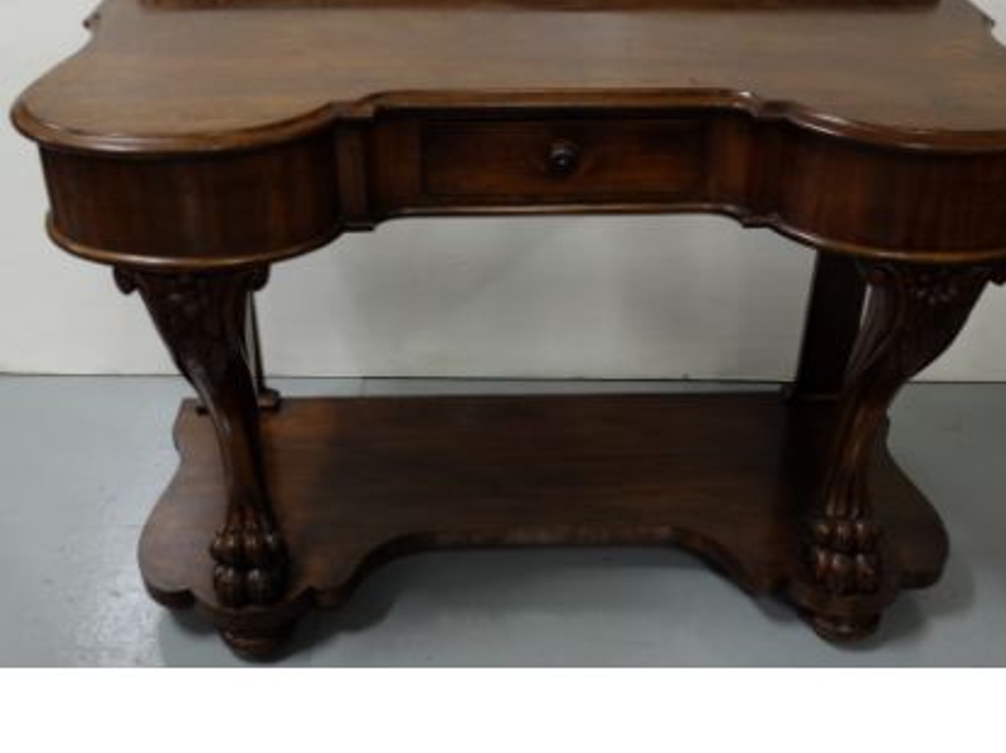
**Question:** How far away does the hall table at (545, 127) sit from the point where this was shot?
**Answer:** The hall table at (545, 127) is at a depth of 6.1 feet.

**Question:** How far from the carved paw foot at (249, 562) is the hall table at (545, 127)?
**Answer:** Measured in 3D, the distance from the hall table at (545, 127) to the carved paw foot at (249, 562) is 2.2 feet.

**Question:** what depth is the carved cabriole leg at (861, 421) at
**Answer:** Looking through the camera, the carved cabriole leg at (861, 421) is about 6.8 feet away.

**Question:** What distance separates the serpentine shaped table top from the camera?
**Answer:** The scene depth at the serpentine shaped table top is 6.4 feet.

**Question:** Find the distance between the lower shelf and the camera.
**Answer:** The z-distance from the camera to the lower shelf is 7.7 feet.

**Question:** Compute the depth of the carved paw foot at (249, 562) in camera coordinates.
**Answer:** Looking through the camera, the carved paw foot at (249, 562) is about 6.9 feet away.

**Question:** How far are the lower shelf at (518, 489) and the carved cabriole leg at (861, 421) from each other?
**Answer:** The segment joining the lower shelf at (518, 489) and the carved cabriole leg at (861, 421) has a length of 1.7 feet.

